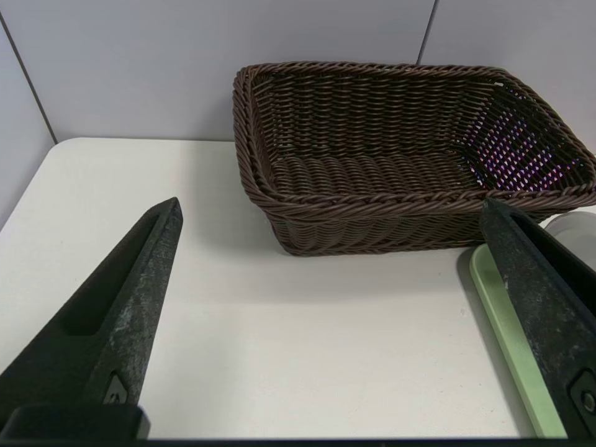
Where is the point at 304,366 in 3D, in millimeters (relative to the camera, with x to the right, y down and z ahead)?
(5, 107, 301)

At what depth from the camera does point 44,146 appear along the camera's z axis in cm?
44.7

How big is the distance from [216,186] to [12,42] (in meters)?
0.241

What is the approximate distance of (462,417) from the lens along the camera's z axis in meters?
0.284

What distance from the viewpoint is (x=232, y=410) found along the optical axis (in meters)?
0.277

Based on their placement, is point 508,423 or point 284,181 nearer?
point 508,423

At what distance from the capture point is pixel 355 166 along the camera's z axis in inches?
17.76

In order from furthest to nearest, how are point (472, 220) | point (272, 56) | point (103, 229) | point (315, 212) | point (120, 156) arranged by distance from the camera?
point (120, 156)
point (272, 56)
point (103, 229)
point (472, 220)
point (315, 212)

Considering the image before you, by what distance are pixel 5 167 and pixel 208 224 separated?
0.202m

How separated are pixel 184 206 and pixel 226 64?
0.507ft

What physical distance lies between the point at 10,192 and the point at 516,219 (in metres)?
0.443

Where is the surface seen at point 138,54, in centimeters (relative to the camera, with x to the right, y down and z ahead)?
(-16.1, -17.2, 40.1)

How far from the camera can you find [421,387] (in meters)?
0.297

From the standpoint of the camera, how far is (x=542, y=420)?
0.276 meters

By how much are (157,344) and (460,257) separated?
11.05 inches

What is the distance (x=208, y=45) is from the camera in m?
0.399

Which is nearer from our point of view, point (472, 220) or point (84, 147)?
point (472, 220)

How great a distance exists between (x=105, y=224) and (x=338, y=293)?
230 millimetres

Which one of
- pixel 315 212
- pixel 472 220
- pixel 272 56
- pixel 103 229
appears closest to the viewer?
pixel 315 212

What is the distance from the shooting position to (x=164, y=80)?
1.388ft

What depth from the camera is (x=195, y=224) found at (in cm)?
38.8

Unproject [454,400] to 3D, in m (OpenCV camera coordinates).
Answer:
(0.114, 0.129, 0.292)

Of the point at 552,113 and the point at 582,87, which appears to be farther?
the point at 582,87
